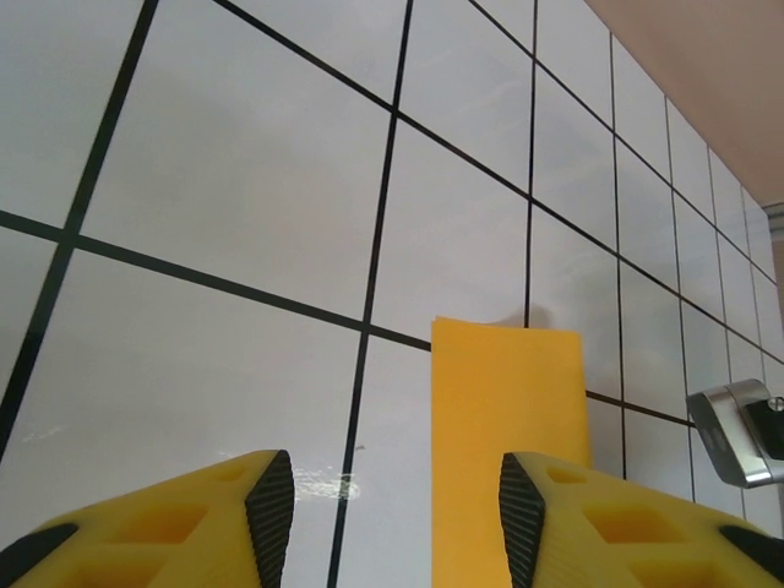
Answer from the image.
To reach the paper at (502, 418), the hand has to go right.
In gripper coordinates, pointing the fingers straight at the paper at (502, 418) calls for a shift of 2.0in right and 3.1in down.
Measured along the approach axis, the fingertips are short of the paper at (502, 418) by 4.3in.
